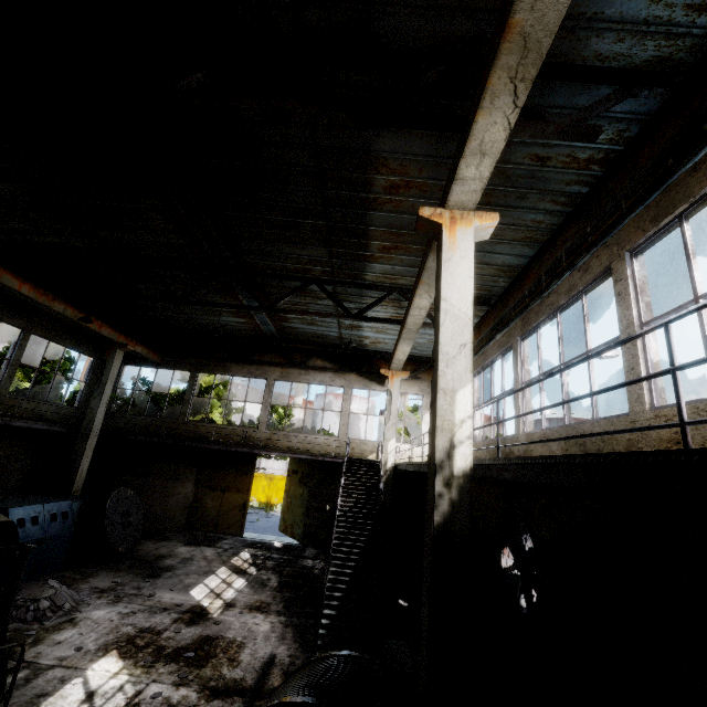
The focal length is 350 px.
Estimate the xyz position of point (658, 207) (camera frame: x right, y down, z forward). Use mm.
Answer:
(4492, -2153, 5199)

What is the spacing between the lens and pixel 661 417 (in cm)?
480

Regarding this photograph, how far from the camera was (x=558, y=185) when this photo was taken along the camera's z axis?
702 centimetres

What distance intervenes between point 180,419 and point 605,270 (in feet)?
60.2

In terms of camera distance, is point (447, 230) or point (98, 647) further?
point (98, 647)

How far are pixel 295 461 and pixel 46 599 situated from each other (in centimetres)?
1190

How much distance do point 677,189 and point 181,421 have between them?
19.4m

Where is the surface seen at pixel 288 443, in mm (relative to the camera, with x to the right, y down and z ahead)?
(-3211, 4473, 17562)

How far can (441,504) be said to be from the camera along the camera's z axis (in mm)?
4309

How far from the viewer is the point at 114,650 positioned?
6.70 m

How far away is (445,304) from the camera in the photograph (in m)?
5.11

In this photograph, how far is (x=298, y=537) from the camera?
16.9 m

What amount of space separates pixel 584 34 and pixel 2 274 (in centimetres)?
1474

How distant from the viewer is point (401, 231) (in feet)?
29.6

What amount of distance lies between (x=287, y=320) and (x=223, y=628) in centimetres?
1116

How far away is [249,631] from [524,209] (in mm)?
11226

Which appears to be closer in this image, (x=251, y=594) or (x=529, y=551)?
(x=529, y=551)

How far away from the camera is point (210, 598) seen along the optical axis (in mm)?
9492

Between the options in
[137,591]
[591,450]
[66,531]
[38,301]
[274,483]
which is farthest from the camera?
[274,483]

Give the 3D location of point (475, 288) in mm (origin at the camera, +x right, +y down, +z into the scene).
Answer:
(3882, -2055, 11242)

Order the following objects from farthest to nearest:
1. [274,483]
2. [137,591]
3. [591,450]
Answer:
1. [274,483]
2. [137,591]
3. [591,450]

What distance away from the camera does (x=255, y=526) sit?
21.5m

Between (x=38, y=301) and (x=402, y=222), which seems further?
(x=38, y=301)
